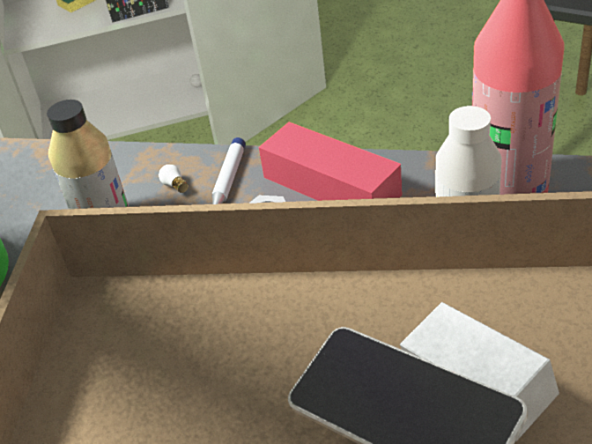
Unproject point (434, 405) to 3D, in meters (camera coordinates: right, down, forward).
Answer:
(0.087, 0.115, 0.539)

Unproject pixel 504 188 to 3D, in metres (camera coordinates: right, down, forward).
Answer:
(0.175, -0.028, 0.727)

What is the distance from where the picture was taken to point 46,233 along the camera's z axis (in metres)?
0.696

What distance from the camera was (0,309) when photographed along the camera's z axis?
622mm

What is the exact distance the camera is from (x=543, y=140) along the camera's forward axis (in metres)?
0.697

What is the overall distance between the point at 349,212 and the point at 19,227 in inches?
13.08

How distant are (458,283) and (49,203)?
398mm

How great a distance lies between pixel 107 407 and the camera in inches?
25.05

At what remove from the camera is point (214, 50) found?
2.037 metres

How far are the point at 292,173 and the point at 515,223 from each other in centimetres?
21.5

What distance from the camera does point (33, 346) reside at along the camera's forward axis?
0.667 metres

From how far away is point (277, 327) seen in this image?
26.61 inches

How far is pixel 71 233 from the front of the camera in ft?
2.320

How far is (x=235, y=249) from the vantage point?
70.5cm

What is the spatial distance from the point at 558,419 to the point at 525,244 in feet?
0.480

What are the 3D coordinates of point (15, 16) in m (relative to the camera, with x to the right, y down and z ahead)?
(-0.732, -0.537, 2.224)

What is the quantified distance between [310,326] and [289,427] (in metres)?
0.093
